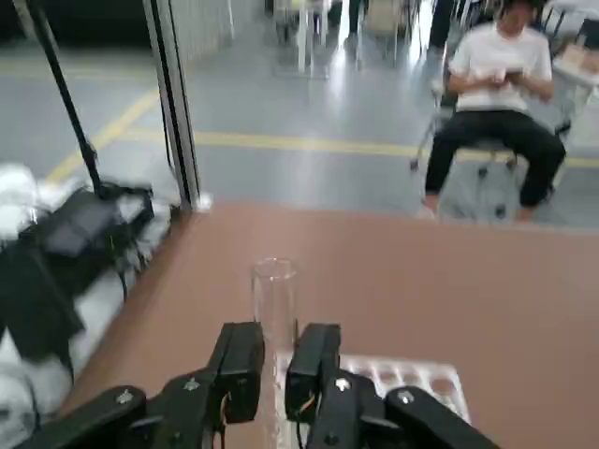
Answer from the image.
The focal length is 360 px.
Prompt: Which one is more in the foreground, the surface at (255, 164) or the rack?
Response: rack

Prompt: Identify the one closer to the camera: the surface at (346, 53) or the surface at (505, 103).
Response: surface at (505, 103)

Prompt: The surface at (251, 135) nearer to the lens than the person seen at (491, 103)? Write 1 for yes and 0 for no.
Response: 0

